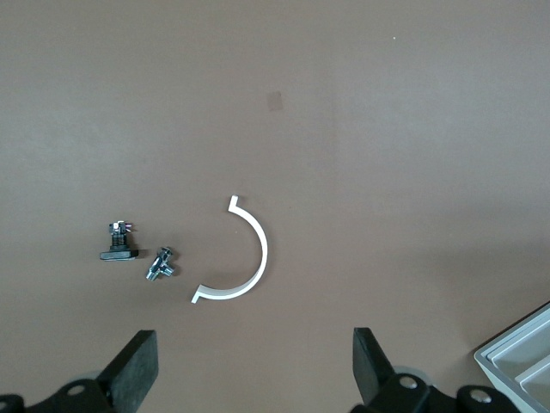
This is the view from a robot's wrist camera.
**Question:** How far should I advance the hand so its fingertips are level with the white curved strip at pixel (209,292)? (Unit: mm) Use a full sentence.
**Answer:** Depth-wise, along the approach, the white curved strip at pixel (209,292) lies in front of the fingers by 394 mm.

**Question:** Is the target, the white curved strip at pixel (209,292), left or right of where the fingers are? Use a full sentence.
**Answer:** Aligning the TCP with the white curved strip at pixel (209,292) requires a shift to the left.

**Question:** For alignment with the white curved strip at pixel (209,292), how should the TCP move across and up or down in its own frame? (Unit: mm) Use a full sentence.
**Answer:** It's 107 mm to the left and 113 mm down in the gripper's frame.

